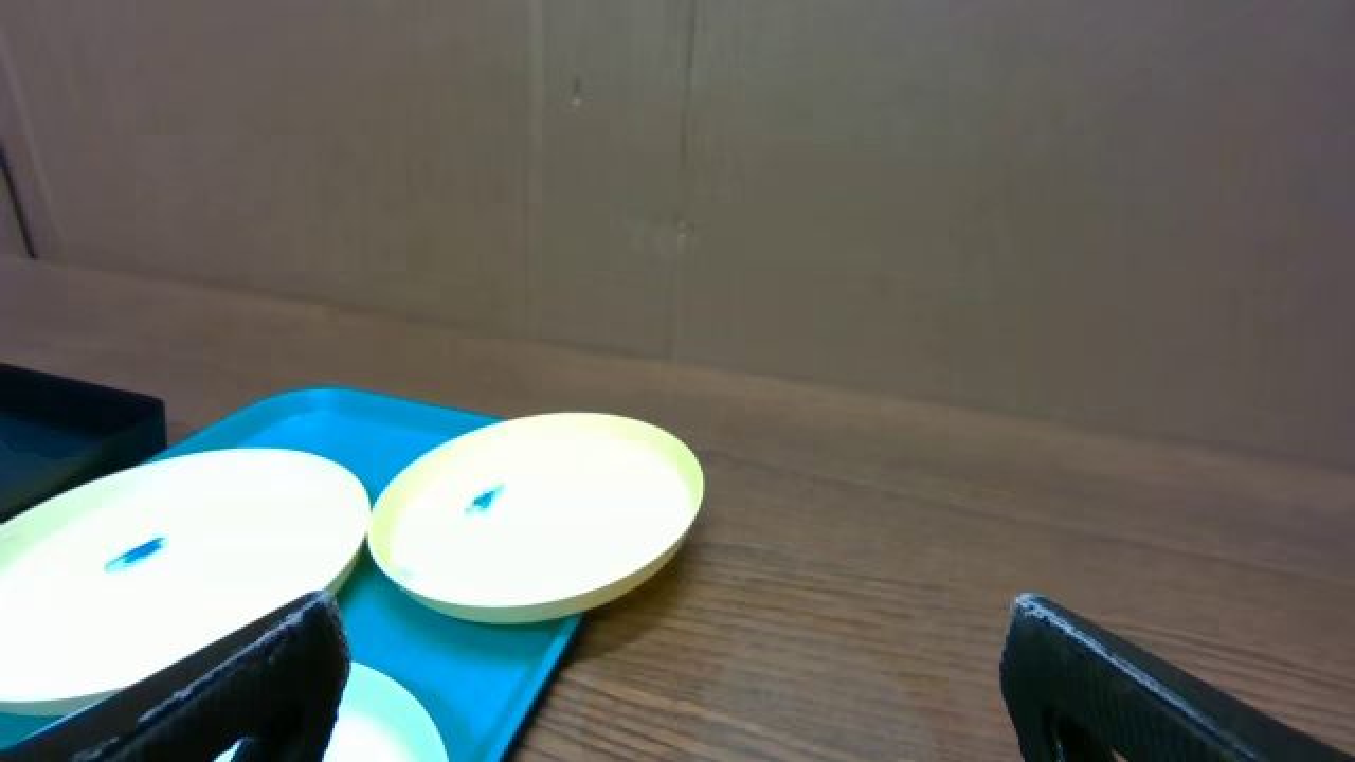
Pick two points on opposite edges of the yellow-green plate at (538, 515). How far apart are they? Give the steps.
True size ≈ 17.8 cm
Edges: (371, 546), (701, 491)
Size in pixels = √((701 - 371)² + (546 - 491)²) = 335 px
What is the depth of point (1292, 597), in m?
0.390
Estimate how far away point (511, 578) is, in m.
0.358
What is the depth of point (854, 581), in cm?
38.6
